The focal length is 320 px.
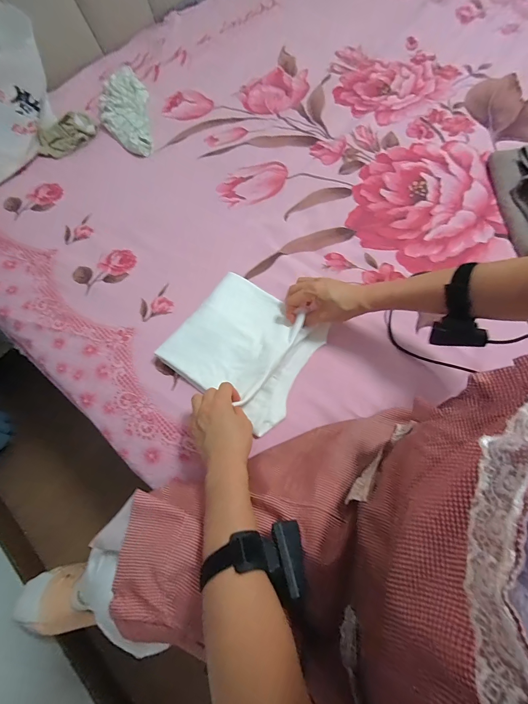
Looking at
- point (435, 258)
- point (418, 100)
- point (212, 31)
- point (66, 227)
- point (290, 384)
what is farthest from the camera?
point (212, 31)

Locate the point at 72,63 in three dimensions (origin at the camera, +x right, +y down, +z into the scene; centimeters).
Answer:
(-55.9, -84.1, 93.7)

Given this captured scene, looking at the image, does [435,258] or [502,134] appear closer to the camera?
[435,258]

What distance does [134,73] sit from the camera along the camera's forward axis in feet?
2.944

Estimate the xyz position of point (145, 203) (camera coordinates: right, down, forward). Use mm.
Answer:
(-267, -335, 724)

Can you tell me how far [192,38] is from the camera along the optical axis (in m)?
0.971

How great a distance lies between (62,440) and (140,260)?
83.0cm

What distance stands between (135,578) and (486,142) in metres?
1.078

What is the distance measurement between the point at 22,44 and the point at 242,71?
0.539 meters

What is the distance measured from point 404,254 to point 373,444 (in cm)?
41.4

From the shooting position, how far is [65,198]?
73.5 centimetres

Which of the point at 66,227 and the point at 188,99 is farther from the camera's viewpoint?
the point at 188,99

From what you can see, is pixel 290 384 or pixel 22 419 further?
pixel 22 419

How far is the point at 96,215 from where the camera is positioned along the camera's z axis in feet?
2.366

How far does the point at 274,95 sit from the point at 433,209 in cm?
55.1

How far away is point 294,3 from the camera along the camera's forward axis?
3.365 ft

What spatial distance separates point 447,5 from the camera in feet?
3.254

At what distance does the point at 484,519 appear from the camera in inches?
7.03

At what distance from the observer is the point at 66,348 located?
59.8cm

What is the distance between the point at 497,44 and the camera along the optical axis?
3.094 ft

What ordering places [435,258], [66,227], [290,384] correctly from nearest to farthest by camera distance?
1. [290,384]
2. [435,258]
3. [66,227]

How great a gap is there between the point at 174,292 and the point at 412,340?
0.460 meters

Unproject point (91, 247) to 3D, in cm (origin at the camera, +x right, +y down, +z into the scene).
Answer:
(-37.4, -22.6, 69.6)
